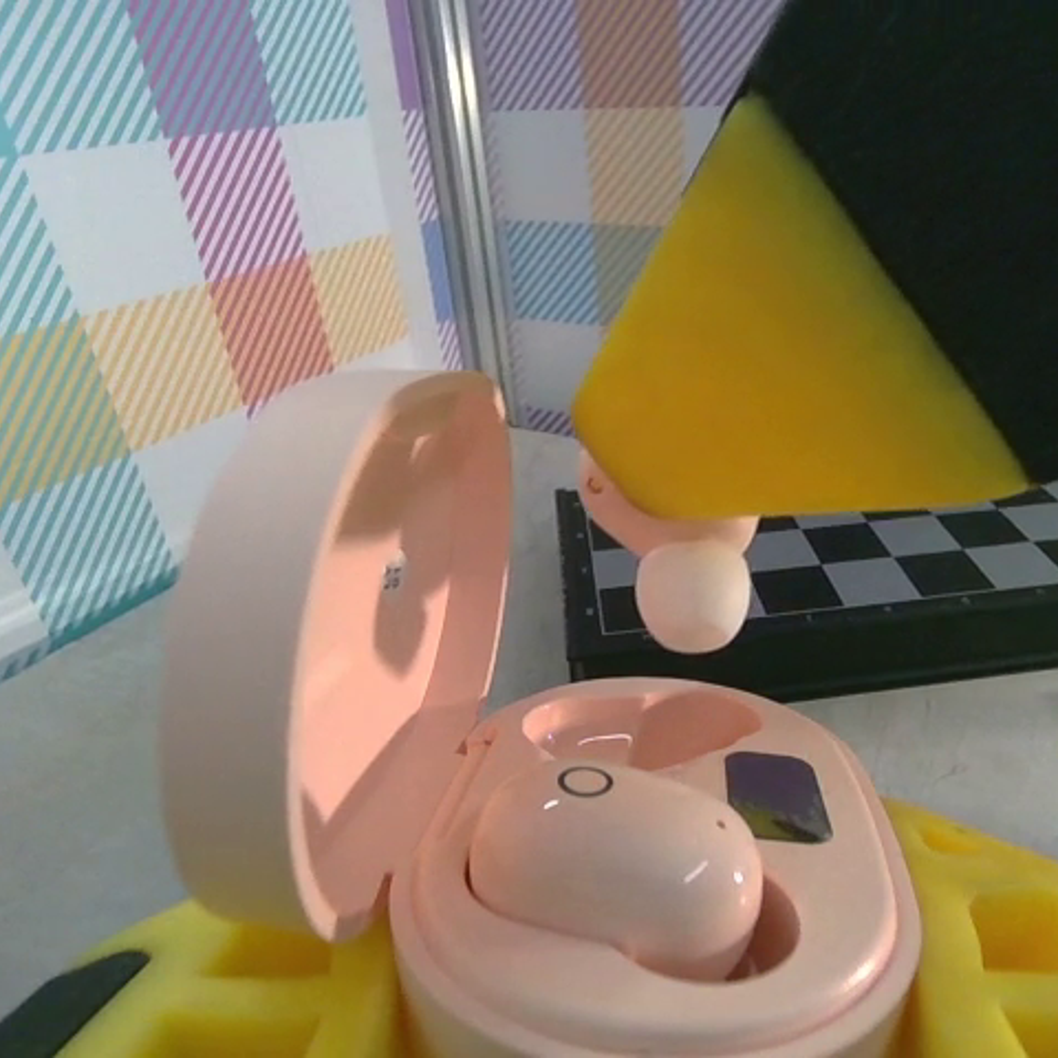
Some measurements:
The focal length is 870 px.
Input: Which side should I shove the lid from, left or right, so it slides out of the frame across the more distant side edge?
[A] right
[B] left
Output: B
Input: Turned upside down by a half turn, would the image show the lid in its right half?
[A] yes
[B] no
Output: A
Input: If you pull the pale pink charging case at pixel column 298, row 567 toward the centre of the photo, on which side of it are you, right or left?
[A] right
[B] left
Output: A
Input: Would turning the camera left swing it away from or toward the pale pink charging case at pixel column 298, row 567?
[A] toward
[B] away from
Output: A
